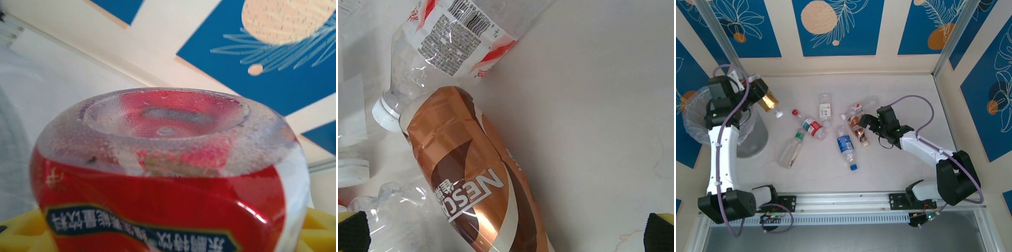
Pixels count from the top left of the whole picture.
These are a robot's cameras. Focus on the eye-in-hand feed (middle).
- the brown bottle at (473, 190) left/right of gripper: Left.
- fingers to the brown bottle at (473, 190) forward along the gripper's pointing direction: 5.4 cm.
